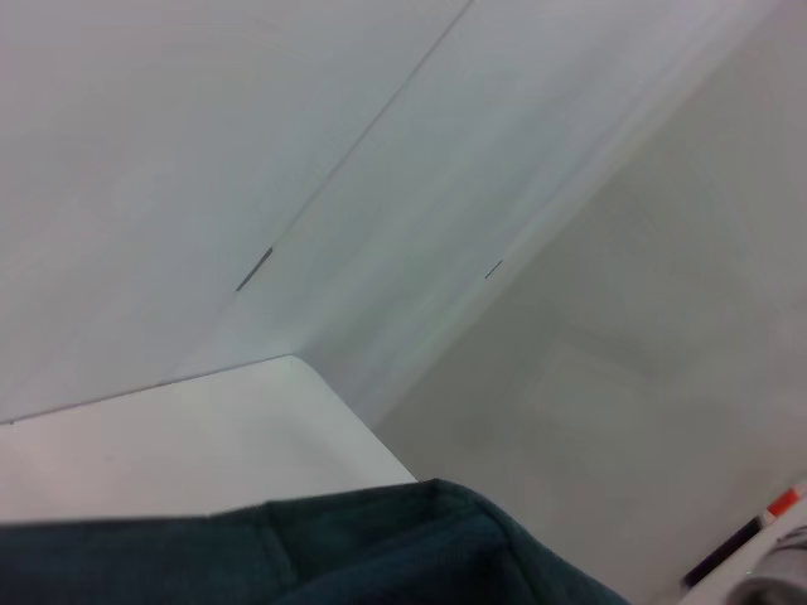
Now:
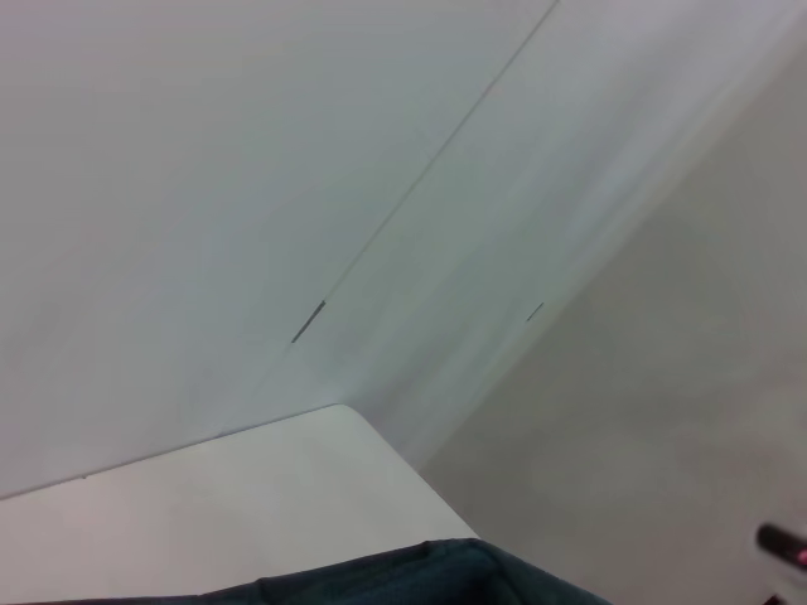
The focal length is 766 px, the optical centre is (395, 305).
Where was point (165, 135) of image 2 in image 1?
[87, 56]
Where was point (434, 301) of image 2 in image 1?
[388, 255]
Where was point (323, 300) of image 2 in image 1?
[270, 247]
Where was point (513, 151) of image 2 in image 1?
[473, 101]
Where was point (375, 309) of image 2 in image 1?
[325, 260]
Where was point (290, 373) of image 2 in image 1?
[235, 323]
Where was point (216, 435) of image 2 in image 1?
[155, 384]
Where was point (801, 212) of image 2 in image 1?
[759, 180]
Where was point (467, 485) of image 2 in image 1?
[418, 440]
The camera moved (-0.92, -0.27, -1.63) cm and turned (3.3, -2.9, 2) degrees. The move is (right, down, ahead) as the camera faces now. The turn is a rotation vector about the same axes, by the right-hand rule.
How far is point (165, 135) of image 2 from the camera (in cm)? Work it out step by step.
Same point in image 1: (87, 56)
Lens distortion: small
With the camera's turn undone = (87, 56) rotated by (-3.3, 2.9, -2) degrees = (128, 118)
Disparity in x = 128 - 165 = -37 px
Pixels from centre = 128 - 395 = -267 px
Depth = (focal length · move right - pixels from centre · move ahead) / disparity = (766 · (-0.92) - (-267) · (-1.63)) / (-37) = (-704.72 - 435.21) / (-37) = -1139.93 / (-37) = 30.8 cm
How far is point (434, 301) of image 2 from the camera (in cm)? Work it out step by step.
Same point in image 1: (388, 255)
Lens distortion: small
With the camera's turn undone = (388, 255) rotated by (-3.3, 2.9, -2) degrees = (426, 299)
Disparity in x = 426 - 434 = -8 px, too small to triangulate
Estimated depth ≈ 79.3 cm
